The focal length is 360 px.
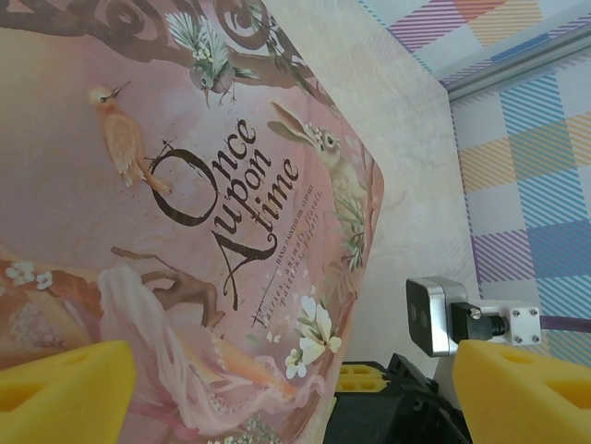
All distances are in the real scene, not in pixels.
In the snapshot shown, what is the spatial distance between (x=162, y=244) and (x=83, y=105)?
4.7cm

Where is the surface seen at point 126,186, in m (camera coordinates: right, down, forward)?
(-0.049, -0.011, 0.108)

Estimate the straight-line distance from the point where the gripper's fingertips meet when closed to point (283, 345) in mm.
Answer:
55

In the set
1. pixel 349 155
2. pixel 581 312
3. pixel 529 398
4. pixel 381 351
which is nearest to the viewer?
pixel 529 398

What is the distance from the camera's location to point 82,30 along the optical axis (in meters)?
0.108

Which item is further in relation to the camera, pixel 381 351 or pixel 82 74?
pixel 381 351

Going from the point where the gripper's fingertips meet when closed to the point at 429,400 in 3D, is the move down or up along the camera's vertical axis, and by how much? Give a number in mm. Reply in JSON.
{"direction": "down", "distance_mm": 60}

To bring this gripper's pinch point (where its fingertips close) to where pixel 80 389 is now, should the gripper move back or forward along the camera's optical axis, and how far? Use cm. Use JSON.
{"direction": "back", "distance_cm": 2.1}

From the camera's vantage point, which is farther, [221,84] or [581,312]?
[581,312]

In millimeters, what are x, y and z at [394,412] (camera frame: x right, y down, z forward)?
(55, 99, 189)

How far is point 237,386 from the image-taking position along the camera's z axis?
0.125 meters

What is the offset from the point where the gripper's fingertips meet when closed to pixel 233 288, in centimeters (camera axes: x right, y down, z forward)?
(-2.1, -1.2, 3.9)

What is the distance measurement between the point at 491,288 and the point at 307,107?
24.79 inches

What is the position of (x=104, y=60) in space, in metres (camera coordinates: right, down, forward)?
(-0.058, -0.050, 0.112)

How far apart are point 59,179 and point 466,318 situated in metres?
0.192

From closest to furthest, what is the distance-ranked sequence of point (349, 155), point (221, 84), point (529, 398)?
point (529, 398), point (221, 84), point (349, 155)

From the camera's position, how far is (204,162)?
5.21 inches

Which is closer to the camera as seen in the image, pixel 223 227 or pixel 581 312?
pixel 223 227

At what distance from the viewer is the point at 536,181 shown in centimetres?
64.0

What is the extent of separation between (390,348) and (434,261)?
6.86 inches

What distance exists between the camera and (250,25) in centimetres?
16.6

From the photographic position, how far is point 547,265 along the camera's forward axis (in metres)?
0.614

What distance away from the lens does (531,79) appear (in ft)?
2.167

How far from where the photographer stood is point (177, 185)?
0.400ft

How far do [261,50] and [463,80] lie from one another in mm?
669

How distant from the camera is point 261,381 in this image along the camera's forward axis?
0.134 m

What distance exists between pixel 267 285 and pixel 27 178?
8.7cm
